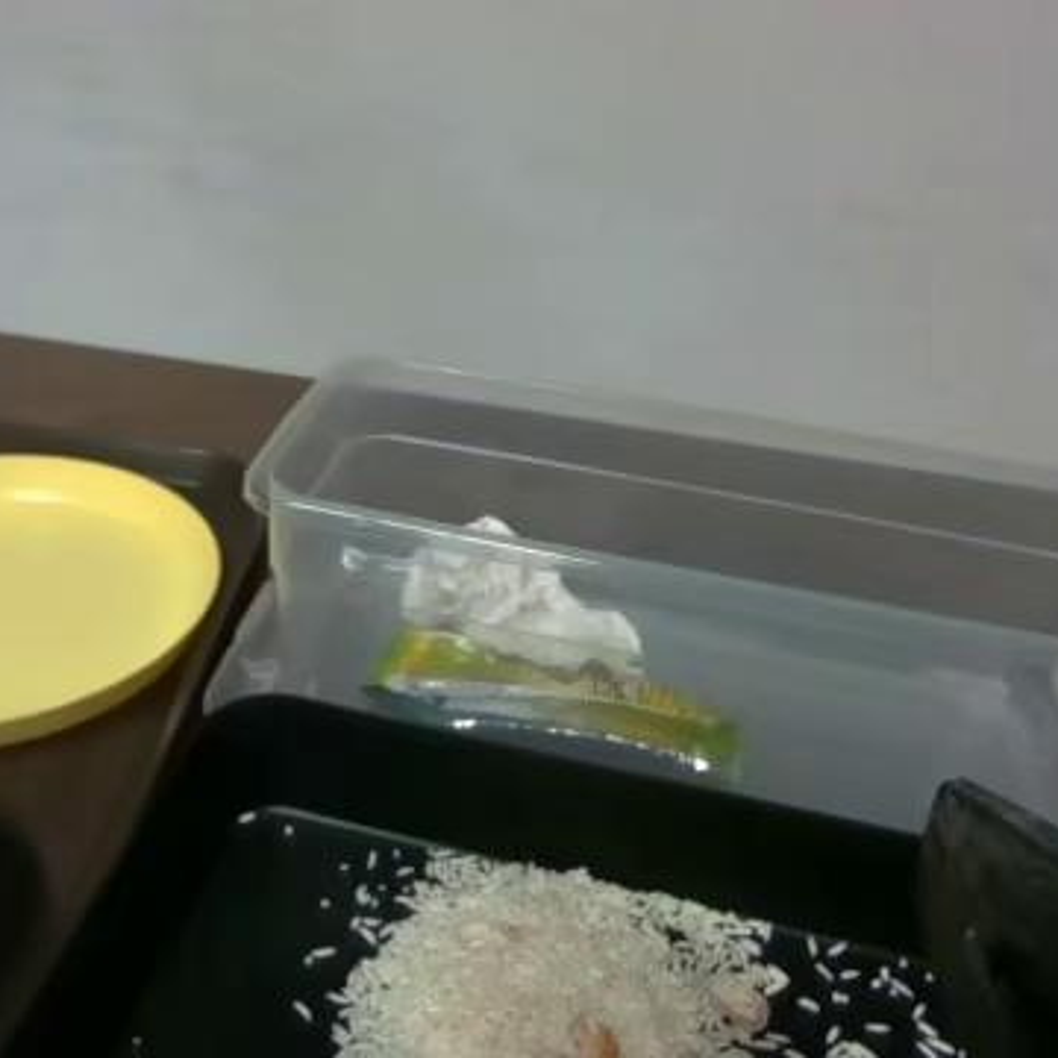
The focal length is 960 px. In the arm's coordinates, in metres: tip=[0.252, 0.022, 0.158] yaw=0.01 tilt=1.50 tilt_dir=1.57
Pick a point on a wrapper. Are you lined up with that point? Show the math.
Wrapper: pixel (551, 697)
Spot straight below the gripper: below the picture
Error right in the picture ≈ 0.055 m
Error up in the picture ≈ 0.205 m
Picture right, in the arm's axes = (cos(yaw), sin(yaw)) = (cos(0.01), sin(0.01)) = (1.000, 0.010)
Picture up, in the arm's axes = (-sin(yaw), cos(yaw)) = (-0.010, 1.000)
Move = error right * picture right + error up * picture up = 0.055 * (1.000, 0.010) + 0.205 * (-0.010, 1.000) = (0.053, 0.206) m
Target = tip + move = (0.252, 0.022) + (0.053, 0.206) = (0.305, 0.228) m
Length of the move = sqrt(0.053^2 + 0.206^2) = 0.213 m
Lined up (within 0.02 m)? 0.213 >= 0.02, so no
